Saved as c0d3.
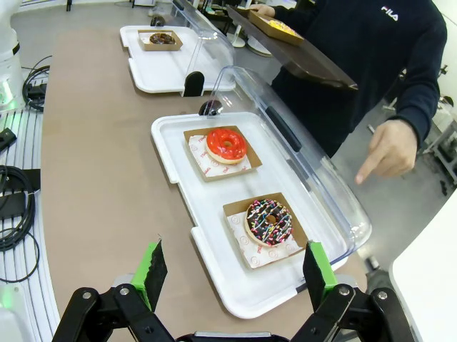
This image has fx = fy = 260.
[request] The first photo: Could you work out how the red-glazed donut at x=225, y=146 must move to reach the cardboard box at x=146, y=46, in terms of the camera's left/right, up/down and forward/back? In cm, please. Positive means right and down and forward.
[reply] -26.7, -36.9, 18.9
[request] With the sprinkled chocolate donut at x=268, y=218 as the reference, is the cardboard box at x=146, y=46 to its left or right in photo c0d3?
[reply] left
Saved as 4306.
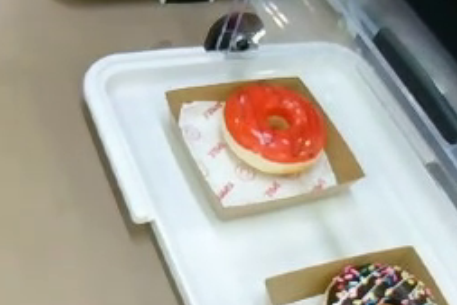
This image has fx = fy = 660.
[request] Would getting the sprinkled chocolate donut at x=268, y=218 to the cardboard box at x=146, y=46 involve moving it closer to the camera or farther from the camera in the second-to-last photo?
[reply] farther
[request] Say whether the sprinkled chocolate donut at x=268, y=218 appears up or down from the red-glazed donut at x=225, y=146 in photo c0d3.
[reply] down
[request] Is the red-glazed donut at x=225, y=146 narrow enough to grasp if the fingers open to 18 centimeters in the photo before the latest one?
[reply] Yep.
